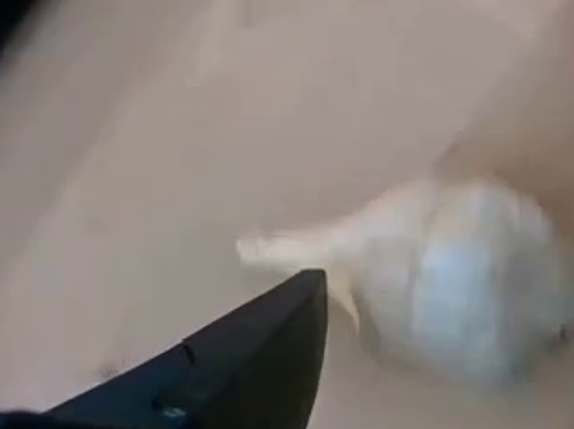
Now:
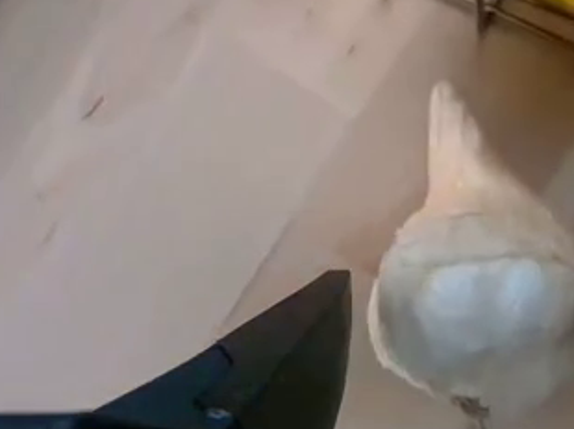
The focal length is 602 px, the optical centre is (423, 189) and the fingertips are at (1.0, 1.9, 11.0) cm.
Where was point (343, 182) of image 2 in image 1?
[505, 114]
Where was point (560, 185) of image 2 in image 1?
out of view
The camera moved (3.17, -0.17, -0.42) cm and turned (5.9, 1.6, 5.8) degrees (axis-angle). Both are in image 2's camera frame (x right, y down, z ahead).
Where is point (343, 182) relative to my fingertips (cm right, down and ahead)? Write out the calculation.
Same point in image 1: (505, 114)
Lens distortion: small
Without the rotation = (505, 114) rotated by (-5.9, -1.6, -5.8) degrees = (483, 169)
Shift in x = 483 - 343 = 140 px
Pixels from centre = 483 - 423 = 60 px
Depth = (focal length * move right - pixels from centre * move ahead) / shift = (602 * 3.17 - 60 * (-0.42)) / 140 = (1908.34 - (-25.2)) / 140 = 1933.54 / 140 = 13.8 cm
Right of the camera = (x - centre x) * depth / focal length = (343 - 423) * 13.8 / 602 = -1.8 cm
Down from the camera = (y - centre y) * depth / focal length = (182 - 189) * 13.8 / 602 = -0.2 cm
Offset = (right, down, depth) - fingertips = (-1.8, -0.2, 13.8) - (1.0, 1.9, 11.0) = (-2.8, -2.1, 2.8) cm
Between the fingers? no
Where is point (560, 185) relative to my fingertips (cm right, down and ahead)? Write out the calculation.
Same point in image 1: out of view, so can't triangulate
Estimated depth: about 13.9 cm
Right of the camera = (x - centre x) * depth / focal length = (560 - 423) * 13.9 / 602 = 3.2 cm
Down from the camera = (y - centre y) * depth / focal length = (185 - 189) * 13.9 / 602 = -0.1 cm
Offset = (right, down, depth) - fingertips = (3.2, -0.1, 13.9) - (1.0, 1.9, 11.0) = (2.2, -2.0, 2.9) cm
Between the fingers? no
